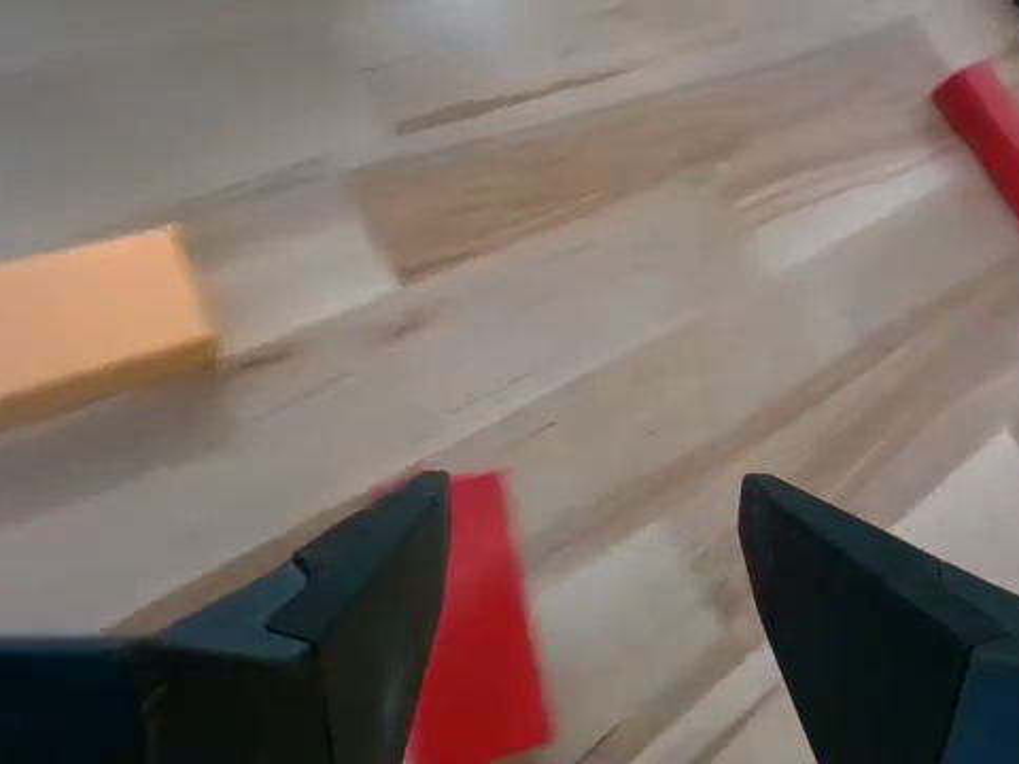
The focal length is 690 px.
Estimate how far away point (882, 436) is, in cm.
22.1
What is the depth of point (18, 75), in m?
0.166
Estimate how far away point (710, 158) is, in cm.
23.8
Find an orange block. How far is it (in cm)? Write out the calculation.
Position in the image: (1, 342)
Edges: (17, 262), (49, 411)
Size in pixels = √((49 - 17)² + (411 - 262)²) = 152 px
Real size ≈ 3.1 cm
Distance = focal length × real size / size in pixels = 690 × 3.1 / 152 = 14.1 cm
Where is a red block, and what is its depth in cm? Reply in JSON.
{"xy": [981, 109], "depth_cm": 28.6}
